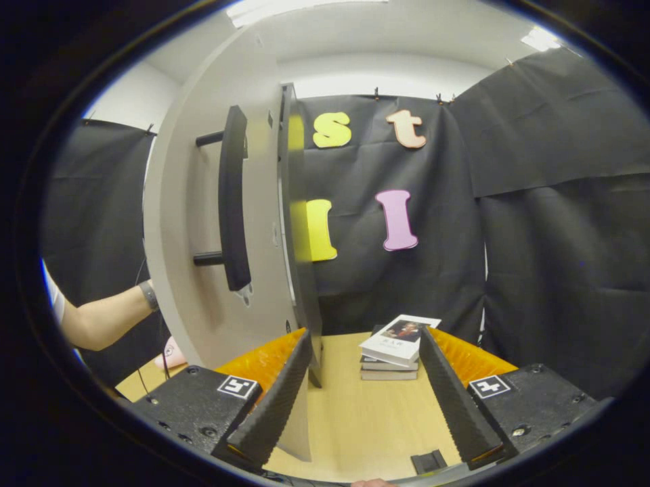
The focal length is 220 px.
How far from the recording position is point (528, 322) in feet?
1.603

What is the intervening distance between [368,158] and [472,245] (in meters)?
0.629

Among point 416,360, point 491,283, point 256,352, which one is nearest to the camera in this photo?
point 256,352

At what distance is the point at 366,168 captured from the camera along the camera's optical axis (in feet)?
2.897

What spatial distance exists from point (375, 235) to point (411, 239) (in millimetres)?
146

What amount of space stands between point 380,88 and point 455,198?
85.3 centimetres

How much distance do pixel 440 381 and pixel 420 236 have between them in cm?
82.2

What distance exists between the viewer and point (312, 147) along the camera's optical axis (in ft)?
2.973

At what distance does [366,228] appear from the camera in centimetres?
86.3

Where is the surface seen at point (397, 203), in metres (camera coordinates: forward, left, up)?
(0.832, -0.292, 0.186)

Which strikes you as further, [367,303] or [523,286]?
[367,303]

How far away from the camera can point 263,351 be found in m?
0.117

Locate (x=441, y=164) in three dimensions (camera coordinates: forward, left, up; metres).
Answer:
(0.805, -0.500, 0.413)

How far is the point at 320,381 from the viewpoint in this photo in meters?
0.505

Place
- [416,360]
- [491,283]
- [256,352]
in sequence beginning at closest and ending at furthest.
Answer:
1. [256,352]
2. [416,360]
3. [491,283]

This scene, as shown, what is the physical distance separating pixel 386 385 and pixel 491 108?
1216 mm

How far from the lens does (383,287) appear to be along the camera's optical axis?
2.800ft

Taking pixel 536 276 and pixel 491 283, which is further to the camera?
pixel 491 283

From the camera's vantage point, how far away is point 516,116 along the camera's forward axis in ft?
1.389

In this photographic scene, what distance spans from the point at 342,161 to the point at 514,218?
2.504 feet

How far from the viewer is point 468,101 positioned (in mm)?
642

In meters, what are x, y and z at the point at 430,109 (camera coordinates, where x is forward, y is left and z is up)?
(0.827, -0.503, 0.812)

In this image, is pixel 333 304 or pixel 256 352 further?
pixel 333 304
